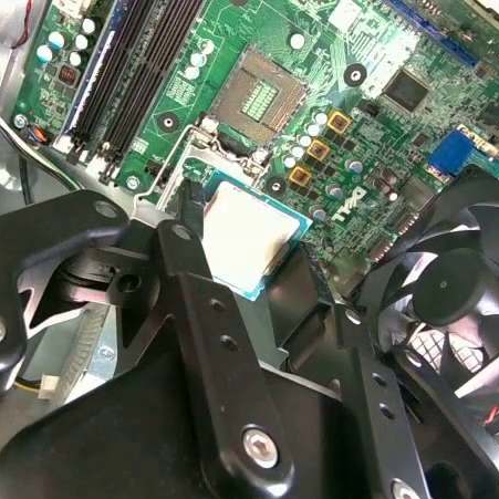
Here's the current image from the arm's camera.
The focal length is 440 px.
teleop here, will the socket fit between the pads at 2 cm open? True or false?
Answer: False.
The socket — depth? Roughly is fine. Answer in a sentence.
Answer: That's 24 cm.
Farther one, the cpu or the black fan? Tell me briefly.
Answer: Looks like the black fan.
